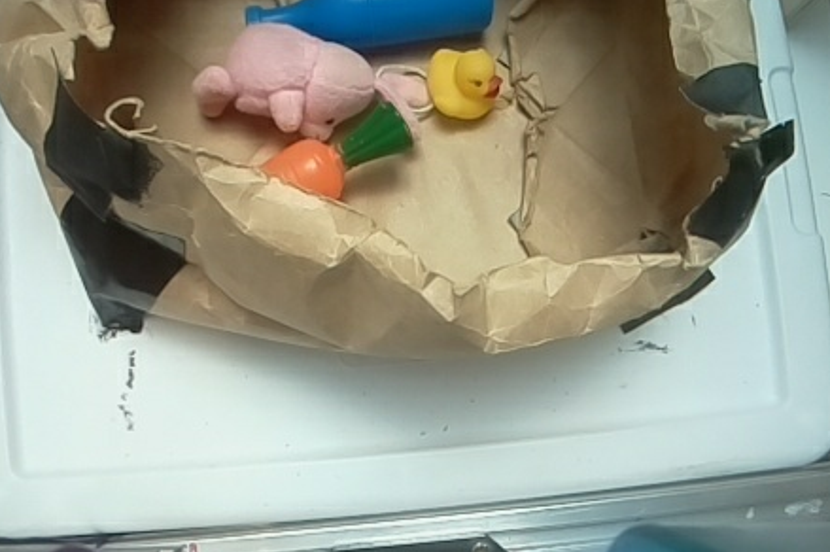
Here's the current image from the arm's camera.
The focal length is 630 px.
Ignore everything else; how wide is the yellow duck in cm? Tell me briefly.
The yellow duck: about 3.2 cm.

